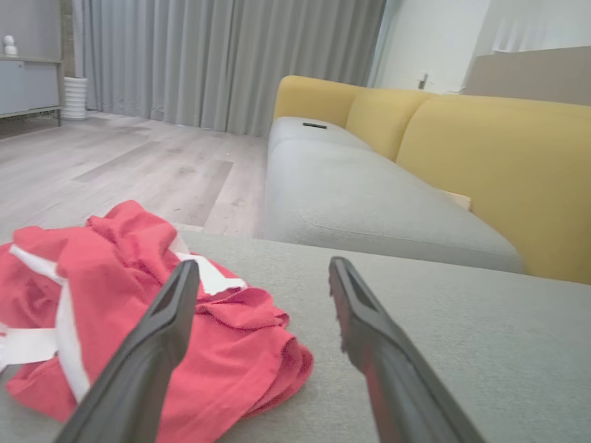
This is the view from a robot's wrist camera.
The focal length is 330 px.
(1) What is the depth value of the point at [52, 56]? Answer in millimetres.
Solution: The range from the camera to the point at [52, 56] is 2790 mm.
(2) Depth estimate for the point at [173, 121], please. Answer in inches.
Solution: The point at [173, 121] sits 144 in from the camera.
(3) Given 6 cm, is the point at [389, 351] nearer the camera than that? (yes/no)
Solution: No.
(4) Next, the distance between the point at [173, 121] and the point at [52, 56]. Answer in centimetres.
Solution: The direct distance between the point at [173, 121] and the point at [52, 56] works out to 125 cm.
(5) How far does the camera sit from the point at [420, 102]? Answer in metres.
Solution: The distance between the lens and the point at [420, 102] is 1.71 m.
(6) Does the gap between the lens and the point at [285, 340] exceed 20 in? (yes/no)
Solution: No.
